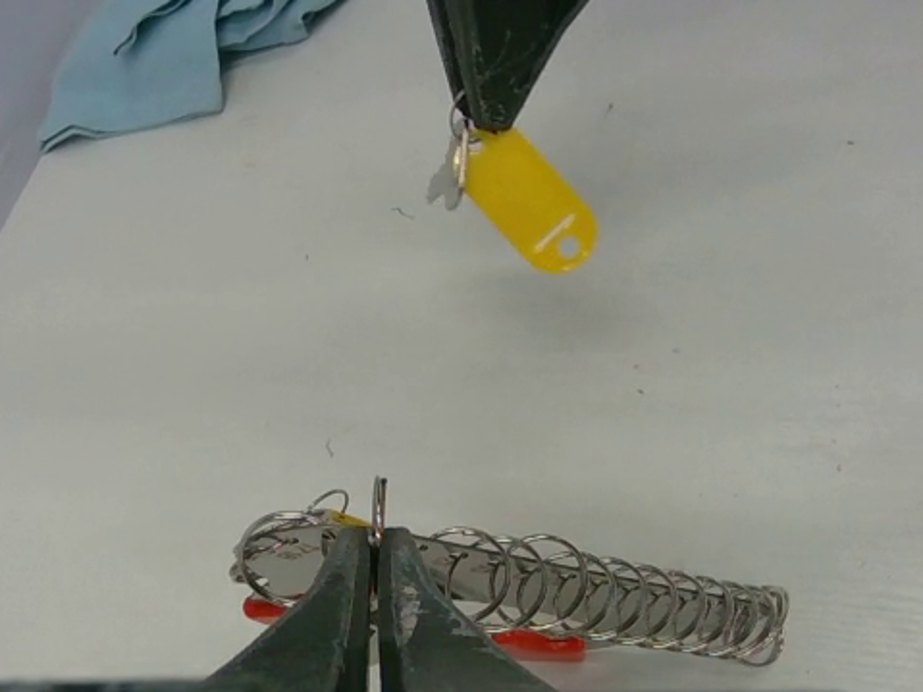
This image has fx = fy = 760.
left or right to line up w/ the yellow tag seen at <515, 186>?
right
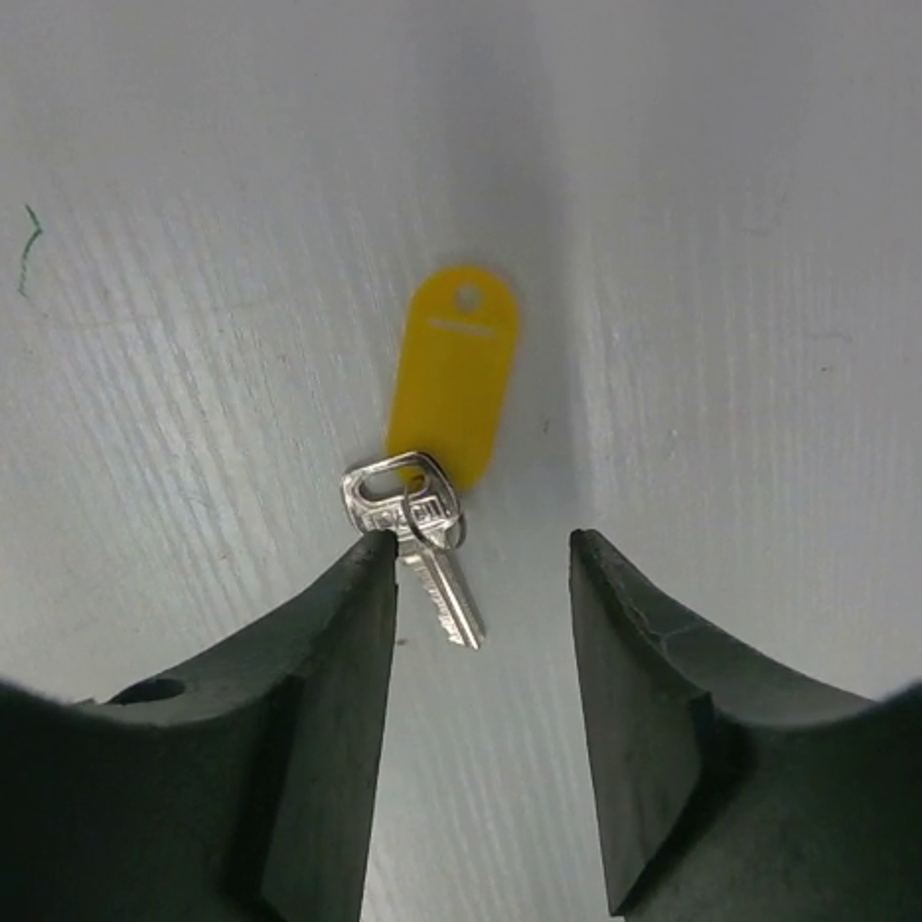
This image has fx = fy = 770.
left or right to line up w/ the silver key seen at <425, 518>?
left
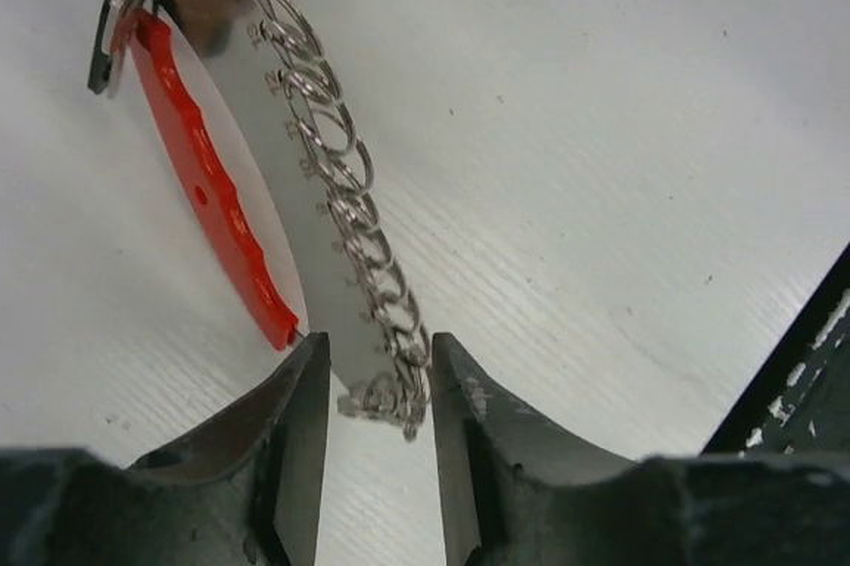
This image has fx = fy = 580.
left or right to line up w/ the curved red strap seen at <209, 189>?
left
